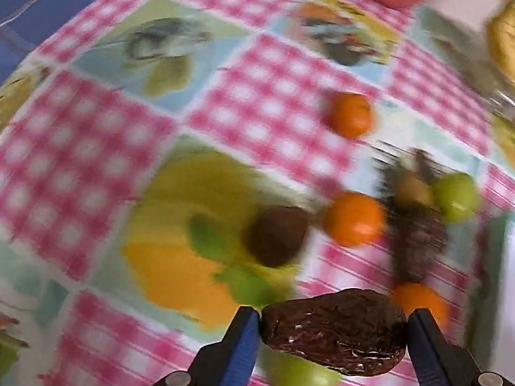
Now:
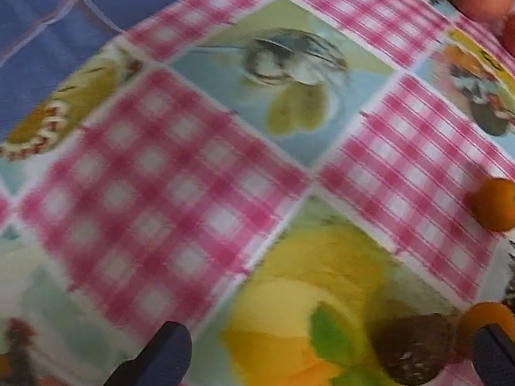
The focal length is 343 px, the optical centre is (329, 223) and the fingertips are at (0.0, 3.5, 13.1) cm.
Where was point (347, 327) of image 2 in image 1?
[219, 229]
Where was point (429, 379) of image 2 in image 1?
[298, 262]
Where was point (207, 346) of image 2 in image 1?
[111, 260]
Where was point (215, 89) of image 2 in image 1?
[105, 74]
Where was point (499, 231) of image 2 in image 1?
[356, 138]
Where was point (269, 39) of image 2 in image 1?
[145, 30]
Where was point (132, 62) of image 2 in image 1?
[43, 69]
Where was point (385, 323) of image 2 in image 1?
[251, 221]
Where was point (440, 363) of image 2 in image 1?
[306, 247]
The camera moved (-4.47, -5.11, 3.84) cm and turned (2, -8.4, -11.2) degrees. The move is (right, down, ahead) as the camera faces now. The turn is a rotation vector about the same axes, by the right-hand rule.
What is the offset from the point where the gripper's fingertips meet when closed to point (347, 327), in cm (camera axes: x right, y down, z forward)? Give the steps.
In image 1: (219, 229)
Lens distortion: small
With the camera's turn undone = (219, 229) rotated by (-2, 8.4, 11.2) degrees = (272, 225)
Parallax in y = 225 - 327 = -102 px
Pixels from centre = 225 - 223 = 2 px
Depth = (focal length * move down - pixels from centre * move ahead) / parallax = (343 * (-5.11) - 2 * 3.84) / (-102) = (-1752.73 - 7.68) / (-102) = -1760.41 / (-102) = 17.3 cm
Right of the camera ≈ 0.9 cm
Down from the camera ≈ 5.4 cm
From the fingertips = (right, down, depth) - fingertips = (0.9, 5.4, 17.3) - (0.0, 3.5, 13.1) = (0.9, 1.9, 4.2) cm
Would the fingertips close on that exact spot? no
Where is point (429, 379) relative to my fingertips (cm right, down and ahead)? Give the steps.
In image 1: (298, 262)
Lens distortion: too large to triangulate
Estimated depth ≈ 15.0 cm
Right of the camera ≈ 4.9 cm
Down from the camera ≈ 7.6 cm
From the fingertips = (right, down, depth) - fingertips = (4.9, 7.6, 15.0) - (0.0, 3.5, 13.1) = (4.9, 4.1, 1.9) cm
Would the fingertips close on that exact spot? no
